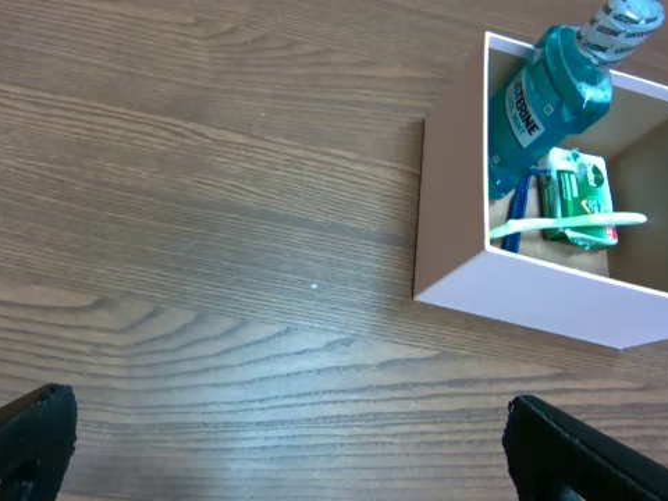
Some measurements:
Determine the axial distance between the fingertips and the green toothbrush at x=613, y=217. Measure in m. Counting only the direction the gripper points, the green toothbrush at x=613, y=217 is ahead of the jaw tips by 0.275 m.
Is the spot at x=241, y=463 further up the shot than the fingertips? No.
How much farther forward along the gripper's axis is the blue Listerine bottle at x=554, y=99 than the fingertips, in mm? In the pointing direction, the distance still to close between the jaws and the blue Listerine bottle at x=554, y=99 is 243 mm.
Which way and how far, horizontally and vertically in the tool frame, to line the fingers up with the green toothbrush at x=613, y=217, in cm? Aligning the claw with the green toothbrush at x=613, y=217 in the gripper's frame takes 26.9 cm right and 6.5 cm down.
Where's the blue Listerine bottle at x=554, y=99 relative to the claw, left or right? From the hand's current position, the blue Listerine bottle at x=554, y=99 is to the right.
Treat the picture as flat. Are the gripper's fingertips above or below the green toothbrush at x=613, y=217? In the picture, the gripper's fingertips are below the green toothbrush at x=613, y=217.
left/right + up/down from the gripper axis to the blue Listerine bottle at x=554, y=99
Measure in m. To center the blue Listerine bottle at x=554, y=99 on the tool axis, the gripper moves 0.178 m right and 0.032 m up.
